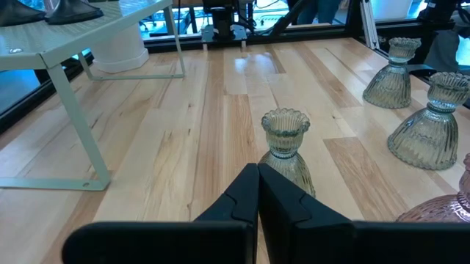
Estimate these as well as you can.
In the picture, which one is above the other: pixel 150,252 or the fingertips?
In the picture, the fingertips are above pixel 150,252.

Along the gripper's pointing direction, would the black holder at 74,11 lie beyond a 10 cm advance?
yes

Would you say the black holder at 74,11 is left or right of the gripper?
Hmm, left.

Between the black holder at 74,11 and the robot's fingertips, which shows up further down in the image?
In the image, the robot's fingertips appear further down.

